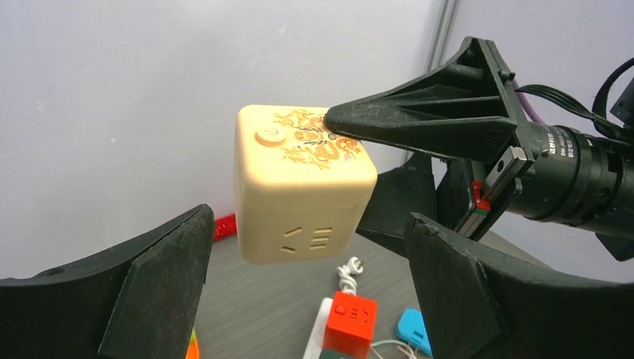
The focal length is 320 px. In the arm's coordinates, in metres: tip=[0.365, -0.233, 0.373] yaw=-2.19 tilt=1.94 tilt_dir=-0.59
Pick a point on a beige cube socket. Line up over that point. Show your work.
Beige cube socket: at (304, 170)
Spot straight below the gripper: (309, 220)
Error right in the picture: about -0.004 m
Error up in the picture: about -0.009 m (measured in the arm's xy plane; from this camera angle, the point appears above the landing spot)
Picture right, in the arm's axes = (cos(yaw), sin(yaw)) = (cos(-2.19), sin(-2.19)) = (-0.580, -0.814)
Picture up, in the arm's axes = (-sin(yaw), cos(yaw)) = (0.814, -0.580)
Move = error right * picture right + error up * picture up = -0.004 * (-0.580, -0.814) + (-0.009) * (0.814, -0.580) = (-0.005, 0.008) m
Target = tip + move = (0.365, -0.233) + (-0.005, 0.008) = (0.360, -0.225) m
Distance to move = sqrt((-0.005)^2 + 0.008^2) = 0.009 m
Lined up before the move (within 0.02 m)? 0.009 < 0.02, so yes
